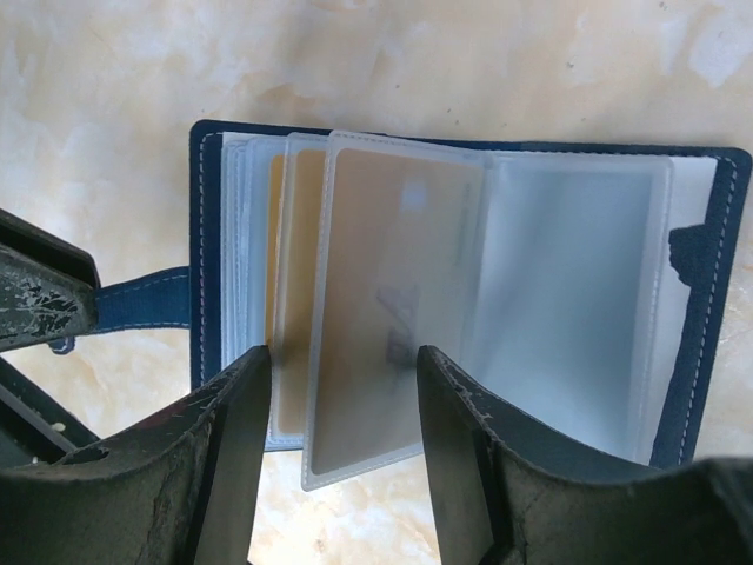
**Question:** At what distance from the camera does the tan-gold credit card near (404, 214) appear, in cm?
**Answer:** Roughly 14.5 cm.

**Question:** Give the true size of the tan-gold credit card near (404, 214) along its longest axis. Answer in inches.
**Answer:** Around 3.7 in, longest side.

